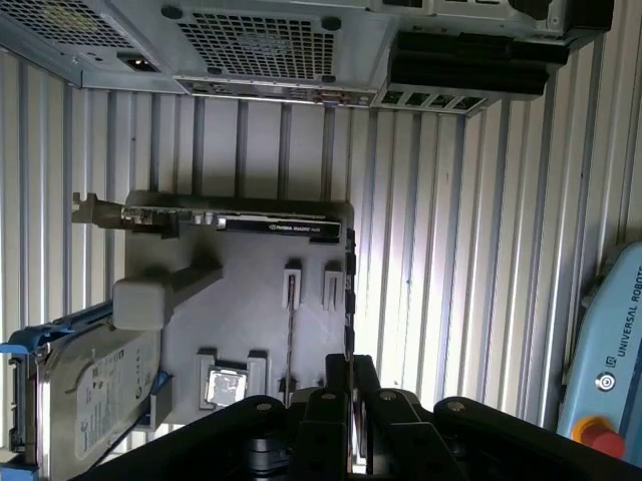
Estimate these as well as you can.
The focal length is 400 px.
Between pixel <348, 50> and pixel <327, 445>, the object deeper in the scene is pixel <348, 50>.
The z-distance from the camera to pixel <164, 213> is 12.5 in.
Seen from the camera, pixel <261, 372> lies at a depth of 14.1 in.
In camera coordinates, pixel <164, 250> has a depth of 14.0 in.
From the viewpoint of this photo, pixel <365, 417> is 4.6 in away.
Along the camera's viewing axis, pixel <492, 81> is 8.7 in out.
